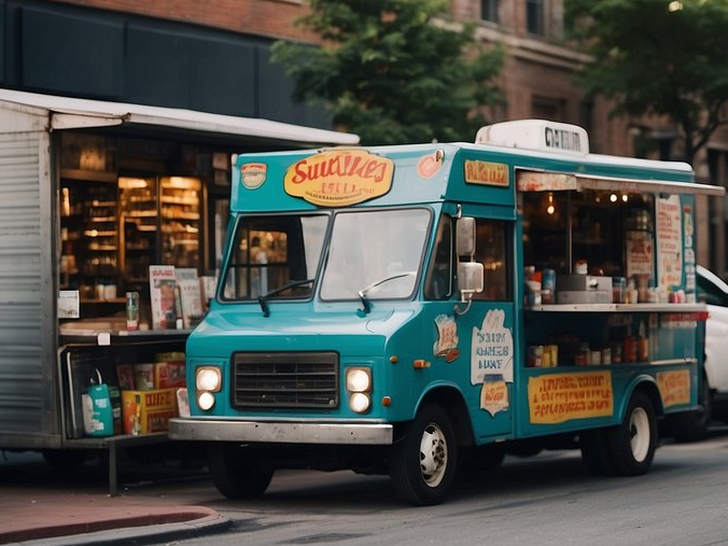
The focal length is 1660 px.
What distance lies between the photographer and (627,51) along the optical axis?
2936cm

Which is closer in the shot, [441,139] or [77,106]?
[77,106]

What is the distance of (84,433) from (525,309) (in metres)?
3.86

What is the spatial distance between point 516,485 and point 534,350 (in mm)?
1421

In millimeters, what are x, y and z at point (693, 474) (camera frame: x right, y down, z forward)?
(3062, 1875, 15380)

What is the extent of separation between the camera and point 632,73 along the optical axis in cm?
2899

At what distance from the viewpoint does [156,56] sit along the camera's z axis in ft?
73.4

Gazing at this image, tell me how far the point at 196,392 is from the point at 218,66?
35.6 feet

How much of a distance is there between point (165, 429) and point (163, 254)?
209cm

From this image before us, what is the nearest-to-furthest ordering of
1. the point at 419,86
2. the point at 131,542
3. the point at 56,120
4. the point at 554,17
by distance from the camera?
the point at 131,542 < the point at 56,120 < the point at 419,86 < the point at 554,17

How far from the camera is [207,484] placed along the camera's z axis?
1540 cm

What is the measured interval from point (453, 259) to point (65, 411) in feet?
11.7

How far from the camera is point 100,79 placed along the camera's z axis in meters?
21.4

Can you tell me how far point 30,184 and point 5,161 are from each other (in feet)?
1.14

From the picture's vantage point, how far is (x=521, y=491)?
14245mm

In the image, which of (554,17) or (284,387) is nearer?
(284,387)

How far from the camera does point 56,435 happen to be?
13.9m

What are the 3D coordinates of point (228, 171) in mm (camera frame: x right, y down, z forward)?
(-1346, -1010, 16555)

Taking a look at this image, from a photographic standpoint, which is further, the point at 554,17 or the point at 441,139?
the point at 554,17

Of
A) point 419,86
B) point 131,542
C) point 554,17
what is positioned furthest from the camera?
point 554,17

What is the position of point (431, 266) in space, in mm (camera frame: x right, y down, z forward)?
(523, -50, 12875)

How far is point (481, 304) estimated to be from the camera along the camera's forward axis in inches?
529

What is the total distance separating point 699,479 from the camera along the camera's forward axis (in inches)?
583
